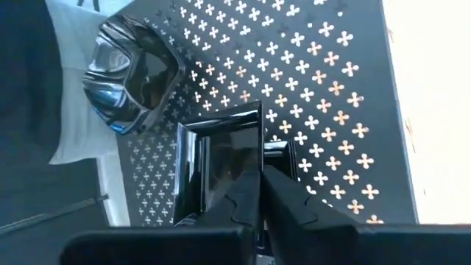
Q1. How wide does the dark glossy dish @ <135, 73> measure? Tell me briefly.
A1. Close to 6.7 centimeters.

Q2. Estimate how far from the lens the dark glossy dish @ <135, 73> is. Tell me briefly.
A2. Estimated at 16.4 centimeters.

